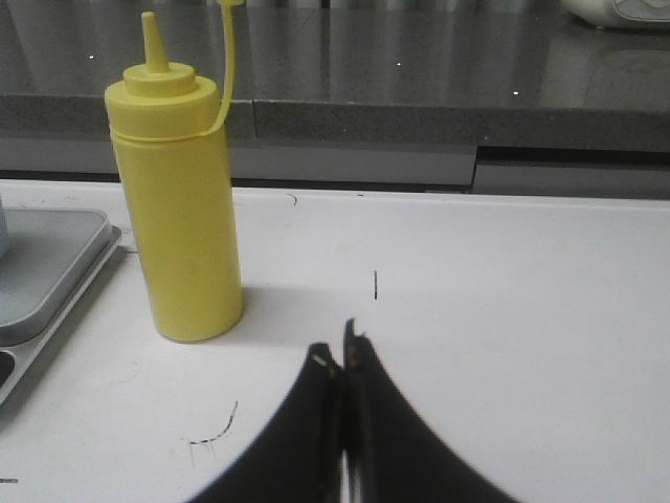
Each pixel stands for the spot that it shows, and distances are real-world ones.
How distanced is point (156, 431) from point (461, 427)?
0.554 feet

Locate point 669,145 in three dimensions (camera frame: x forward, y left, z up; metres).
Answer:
(0.488, -0.317, 0.089)

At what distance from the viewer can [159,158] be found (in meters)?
0.261

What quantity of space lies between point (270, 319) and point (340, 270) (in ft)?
0.261

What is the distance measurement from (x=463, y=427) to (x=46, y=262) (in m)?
0.295

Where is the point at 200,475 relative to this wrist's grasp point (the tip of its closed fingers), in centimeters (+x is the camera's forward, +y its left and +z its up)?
(14.7, 7.0, -8.7)

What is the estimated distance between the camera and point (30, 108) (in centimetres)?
51.2

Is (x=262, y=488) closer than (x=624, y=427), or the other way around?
(x=262, y=488)

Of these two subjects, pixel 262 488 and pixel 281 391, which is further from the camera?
pixel 281 391

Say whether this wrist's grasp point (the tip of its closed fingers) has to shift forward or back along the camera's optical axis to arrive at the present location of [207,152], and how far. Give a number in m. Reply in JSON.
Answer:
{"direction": "forward", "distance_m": 0.157}

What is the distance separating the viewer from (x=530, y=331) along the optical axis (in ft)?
1.175

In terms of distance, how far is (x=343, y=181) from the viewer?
548mm

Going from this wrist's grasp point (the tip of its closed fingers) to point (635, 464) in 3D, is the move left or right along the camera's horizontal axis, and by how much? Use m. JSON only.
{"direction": "right", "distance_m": 0.156}

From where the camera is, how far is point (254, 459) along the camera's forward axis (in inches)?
2.77

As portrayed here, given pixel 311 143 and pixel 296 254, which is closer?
pixel 296 254

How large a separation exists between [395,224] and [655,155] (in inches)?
10.59

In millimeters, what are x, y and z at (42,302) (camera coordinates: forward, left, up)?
(325, 181, -39)

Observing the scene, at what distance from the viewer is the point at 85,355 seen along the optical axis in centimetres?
33.4

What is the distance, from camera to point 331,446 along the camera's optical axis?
76 millimetres

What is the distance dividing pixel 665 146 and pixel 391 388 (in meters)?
0.514

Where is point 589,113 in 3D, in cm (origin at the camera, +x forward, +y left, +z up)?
(47.9, -23.8, 11.6)

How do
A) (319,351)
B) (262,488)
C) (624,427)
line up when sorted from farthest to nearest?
(624,427) > (319,351) > (262,488)

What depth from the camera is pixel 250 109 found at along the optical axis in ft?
1.628

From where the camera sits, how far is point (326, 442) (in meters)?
0.075

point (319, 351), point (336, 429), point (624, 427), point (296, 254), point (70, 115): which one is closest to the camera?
point (336, 429)

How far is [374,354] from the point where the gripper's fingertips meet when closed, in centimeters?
1.6

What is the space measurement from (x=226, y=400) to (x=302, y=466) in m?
0.251
